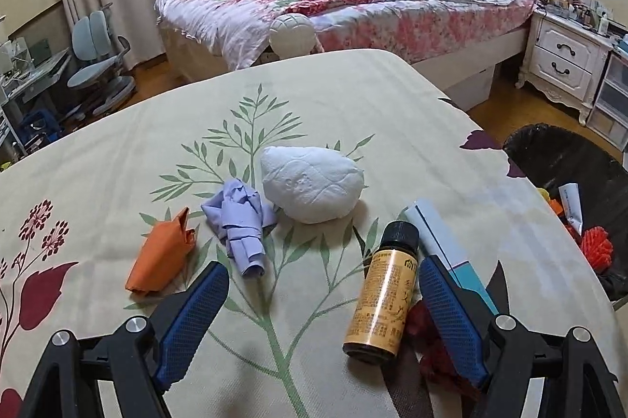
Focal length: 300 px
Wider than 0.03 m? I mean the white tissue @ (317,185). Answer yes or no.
Yes
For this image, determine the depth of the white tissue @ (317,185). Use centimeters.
15.6 cm
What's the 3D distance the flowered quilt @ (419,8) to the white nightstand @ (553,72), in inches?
47.9 in
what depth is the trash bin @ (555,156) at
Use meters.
0.349 m
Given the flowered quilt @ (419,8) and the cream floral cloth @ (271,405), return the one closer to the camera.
The cream floral cloth
